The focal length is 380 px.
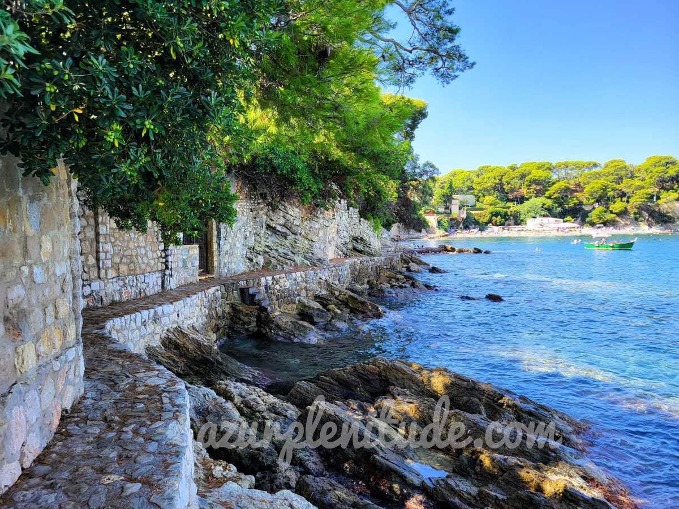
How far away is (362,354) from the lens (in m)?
11.7

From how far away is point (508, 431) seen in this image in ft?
20.8

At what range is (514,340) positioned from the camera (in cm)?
1384

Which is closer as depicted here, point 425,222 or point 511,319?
point 511,319

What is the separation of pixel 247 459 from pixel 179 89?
426 cm

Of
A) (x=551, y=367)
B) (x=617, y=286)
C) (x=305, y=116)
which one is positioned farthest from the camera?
(x=617, y=286)

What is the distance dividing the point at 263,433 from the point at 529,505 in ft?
11.6

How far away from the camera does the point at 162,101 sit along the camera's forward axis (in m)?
2.75

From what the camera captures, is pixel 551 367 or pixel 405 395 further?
pixel 551 367

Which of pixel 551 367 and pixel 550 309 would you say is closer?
pixel 551 367

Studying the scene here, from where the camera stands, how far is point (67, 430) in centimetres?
322

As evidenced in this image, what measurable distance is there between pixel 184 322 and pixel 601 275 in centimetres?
3432

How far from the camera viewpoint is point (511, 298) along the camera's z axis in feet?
72.3

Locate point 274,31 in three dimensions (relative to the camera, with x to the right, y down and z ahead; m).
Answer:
(-0.76, -2.58, 4.45)

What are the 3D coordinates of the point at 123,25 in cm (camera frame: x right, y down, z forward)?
(-153, -162, 272)

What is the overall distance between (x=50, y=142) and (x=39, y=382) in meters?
1.82

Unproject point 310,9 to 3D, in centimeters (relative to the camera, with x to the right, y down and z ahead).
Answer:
(-39, -336, 529)

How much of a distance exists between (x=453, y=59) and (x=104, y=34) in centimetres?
549

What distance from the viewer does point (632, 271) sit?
35.0m

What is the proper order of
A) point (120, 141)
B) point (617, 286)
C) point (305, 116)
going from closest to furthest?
point (120, 141), point (305, 116), point (617, 286)

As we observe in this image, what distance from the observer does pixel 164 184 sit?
3.81 metres

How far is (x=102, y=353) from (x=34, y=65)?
4.13 metres

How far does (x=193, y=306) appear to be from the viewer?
10.2m
